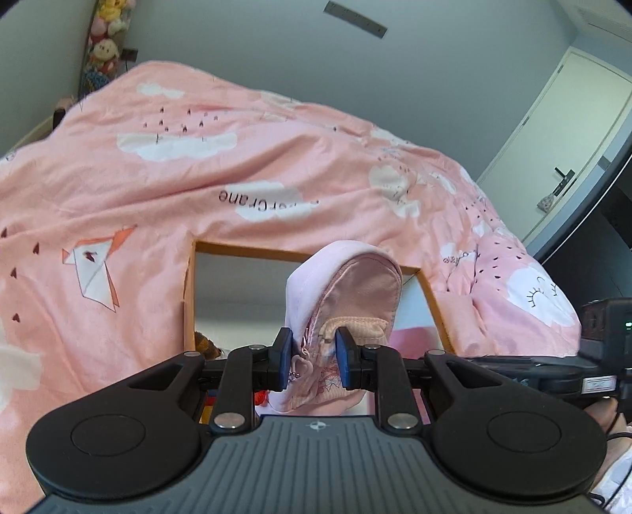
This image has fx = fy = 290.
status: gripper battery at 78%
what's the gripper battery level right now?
the gripper battery is at 78%.

what is distance between the pink bedspread @ (166, 189) and the surface at (410, 104)
No need to be exact.
79 inches

What's the straight distance from the small pink backpack @ (348, 292) over to the point @ (189, 285)? No need to be exact.
6 inches

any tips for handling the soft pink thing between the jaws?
grip it gently but firmly, since it's soft and could squash or slip.

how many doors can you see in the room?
just one

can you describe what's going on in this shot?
a black gripper is holding a small pink item, shaped like a little bag, in front of an open box on a bed. the bed is covered with a pink bedspread printed with clouds and a fox. behind it are grey walls and a white door.

Distance of the small pink backpack @ (348, 292) from the lens? No need to be exact.
6 inches

